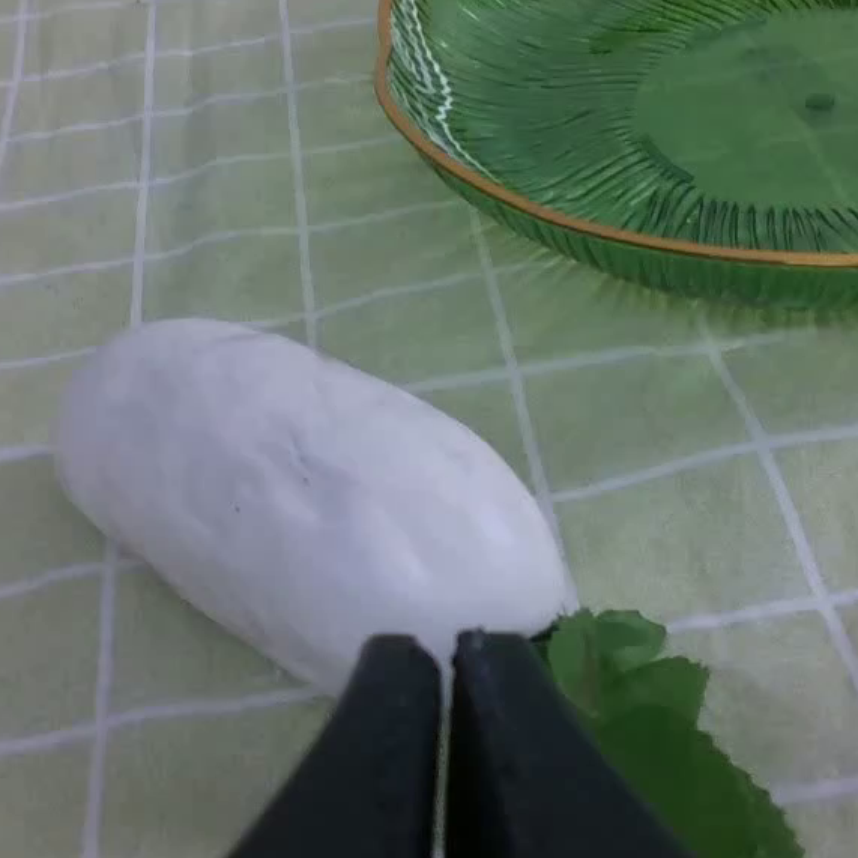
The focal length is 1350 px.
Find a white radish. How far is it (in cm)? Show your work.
Pixel: (319, 507)
Edges: (228, 630), (395, 387)
Size in pixels = sqrt((395 - 228)^2 + (630 - 387)^2) = 295 px
Real size ≈ 5.5 cm
Distance from the camera = focal length * real size / size in pixels = 1350 * 5.5 / 295 = 25.2 cm
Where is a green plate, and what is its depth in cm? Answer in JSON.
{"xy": [825, 71], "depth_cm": 39.9}
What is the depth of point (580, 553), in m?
0.281
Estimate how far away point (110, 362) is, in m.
0.279
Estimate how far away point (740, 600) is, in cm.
26.7
